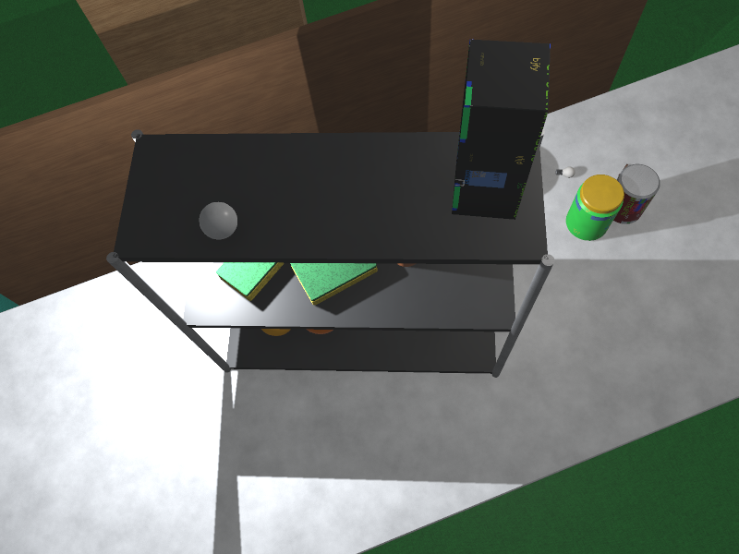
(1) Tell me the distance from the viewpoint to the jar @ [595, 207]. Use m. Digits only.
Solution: 1.19
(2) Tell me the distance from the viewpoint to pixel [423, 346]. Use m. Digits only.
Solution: 1.23
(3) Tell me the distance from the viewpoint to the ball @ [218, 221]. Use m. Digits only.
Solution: 0.74
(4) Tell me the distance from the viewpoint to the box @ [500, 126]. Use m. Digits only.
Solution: 0.60
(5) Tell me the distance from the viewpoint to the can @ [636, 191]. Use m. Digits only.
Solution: 1.21
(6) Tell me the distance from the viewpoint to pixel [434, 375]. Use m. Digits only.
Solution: 1.22
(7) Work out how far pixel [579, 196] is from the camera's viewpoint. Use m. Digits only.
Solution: 1.22
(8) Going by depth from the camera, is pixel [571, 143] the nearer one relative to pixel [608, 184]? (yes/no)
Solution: No.
